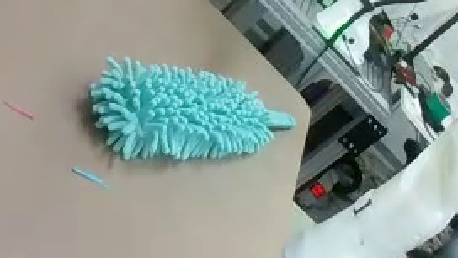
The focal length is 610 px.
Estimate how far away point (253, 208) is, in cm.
71.8
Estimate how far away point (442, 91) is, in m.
2.544
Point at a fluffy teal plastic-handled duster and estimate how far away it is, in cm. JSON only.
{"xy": [179, 113], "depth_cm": 64.0}
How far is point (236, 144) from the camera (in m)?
0.736
